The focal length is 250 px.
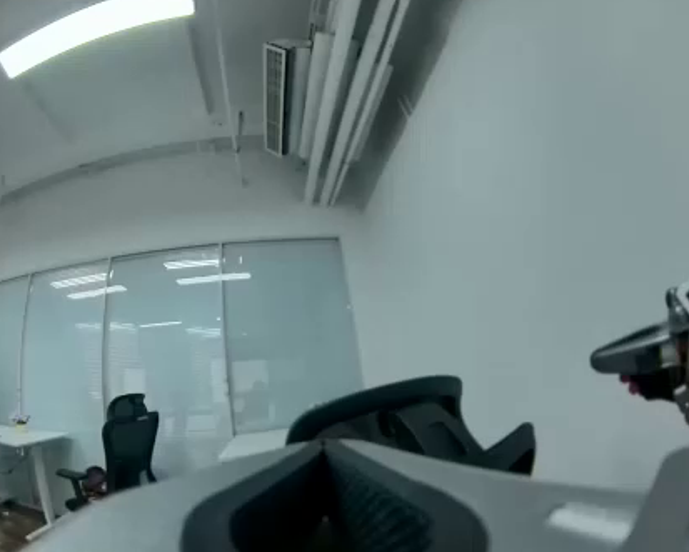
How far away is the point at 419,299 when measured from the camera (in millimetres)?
1614

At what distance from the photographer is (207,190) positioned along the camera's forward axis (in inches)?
86.67

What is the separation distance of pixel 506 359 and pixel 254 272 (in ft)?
5.991

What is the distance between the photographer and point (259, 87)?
1.871 meters

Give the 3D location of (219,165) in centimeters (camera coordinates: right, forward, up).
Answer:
(-124.0, 234.9, 117.4)

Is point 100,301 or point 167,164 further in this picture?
point 167,164

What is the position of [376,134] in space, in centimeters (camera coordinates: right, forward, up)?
(28.8, 210.1, 122.4)

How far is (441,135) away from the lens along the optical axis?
132.3cm

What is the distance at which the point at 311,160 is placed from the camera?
6.347 feet

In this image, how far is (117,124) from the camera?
158.7 cm

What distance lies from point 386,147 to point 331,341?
1.596 metres

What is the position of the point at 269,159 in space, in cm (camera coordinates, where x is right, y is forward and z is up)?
(-75.3, 251.1, 124.7)

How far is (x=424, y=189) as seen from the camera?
152.2 centimetres

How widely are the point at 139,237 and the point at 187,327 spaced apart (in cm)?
101.2

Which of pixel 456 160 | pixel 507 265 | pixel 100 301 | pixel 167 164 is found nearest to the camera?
pixel 507 265

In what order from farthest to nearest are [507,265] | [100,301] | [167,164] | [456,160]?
[167,164]
[100,301]
[456,160]
[507,265]

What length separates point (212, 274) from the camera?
1.920m

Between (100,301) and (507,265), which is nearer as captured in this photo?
(507,265)

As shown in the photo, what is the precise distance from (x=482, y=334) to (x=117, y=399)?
1967 mm

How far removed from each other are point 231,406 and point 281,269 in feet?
3.857

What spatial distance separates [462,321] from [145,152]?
321.6 centimetres

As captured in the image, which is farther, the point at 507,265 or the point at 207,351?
the point at 207,351

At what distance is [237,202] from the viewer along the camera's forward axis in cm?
222.2
